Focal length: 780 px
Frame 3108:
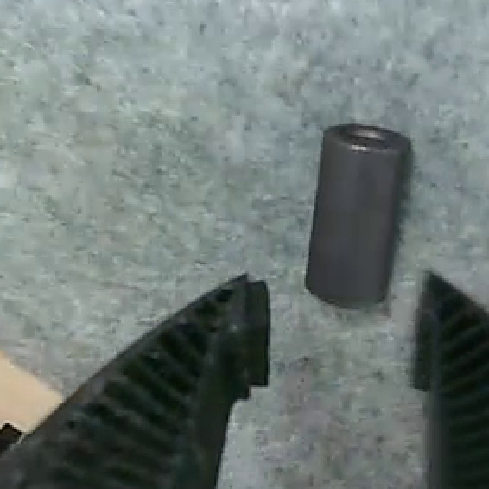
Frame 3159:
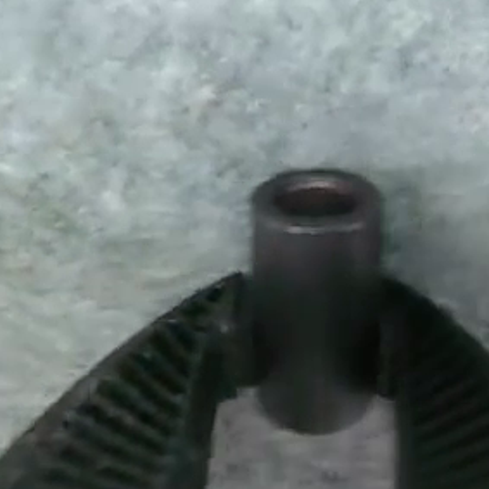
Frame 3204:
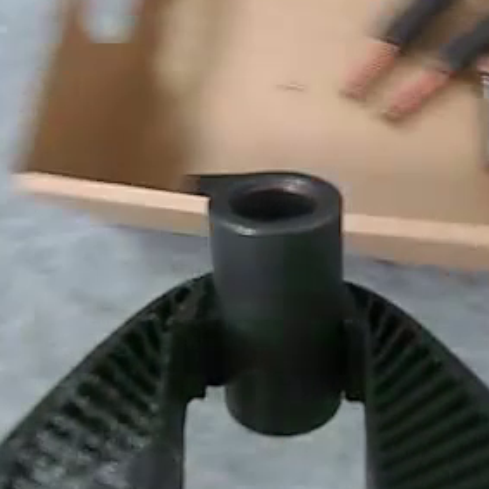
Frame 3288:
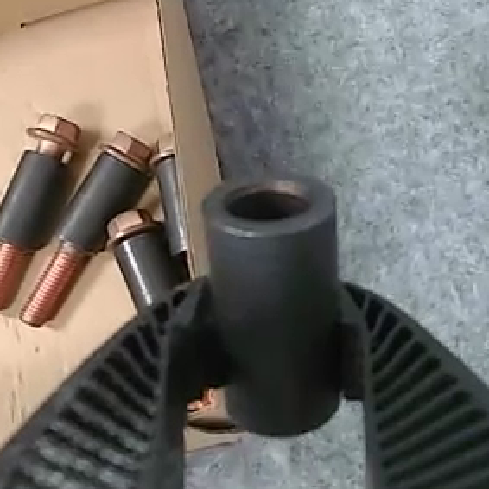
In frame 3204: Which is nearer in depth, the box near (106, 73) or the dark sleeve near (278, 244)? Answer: The box near (106, 73) and the dark sleeve near (278, 244) differ in depth, and the closer of them is the dark sleeve.
